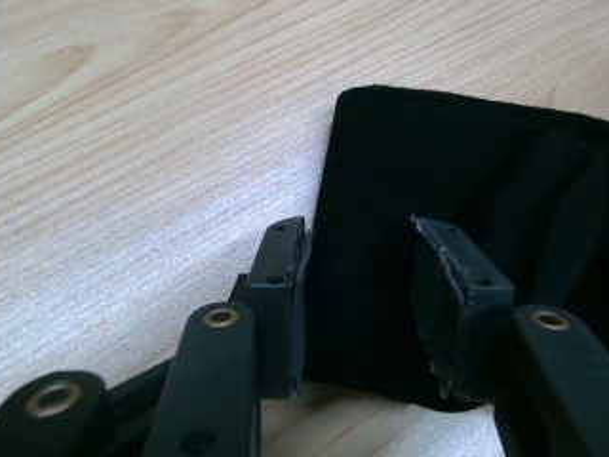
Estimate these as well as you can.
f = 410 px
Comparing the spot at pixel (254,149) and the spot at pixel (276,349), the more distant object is the spot at pixel (254,149).
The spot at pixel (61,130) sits 12cm from the camera.
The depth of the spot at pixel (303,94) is 14cm.
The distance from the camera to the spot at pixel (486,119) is 13cm.
